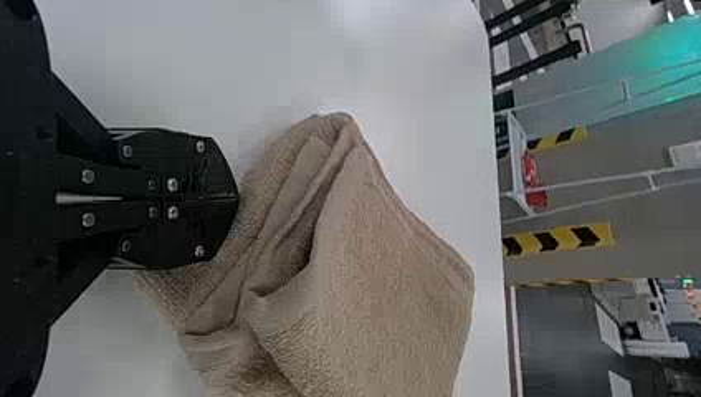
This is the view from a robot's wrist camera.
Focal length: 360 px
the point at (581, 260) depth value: 208.2 centimeters
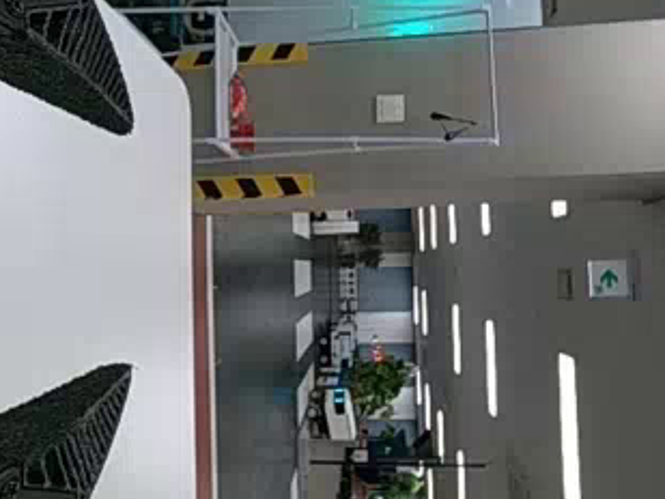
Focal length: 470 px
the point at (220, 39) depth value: 187.9 centimeters
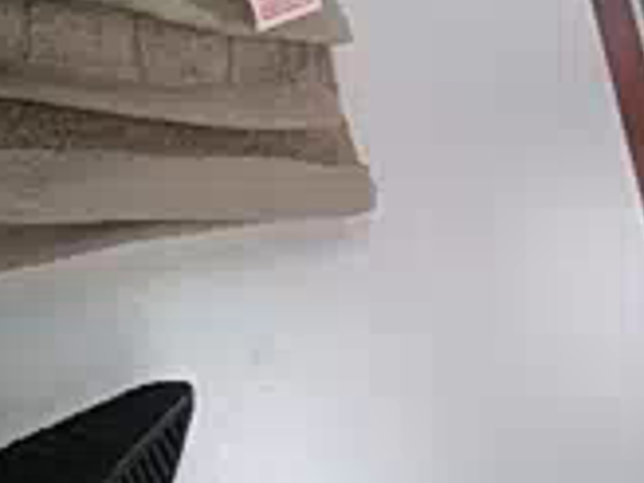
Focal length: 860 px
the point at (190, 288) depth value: 26.5 centimeters
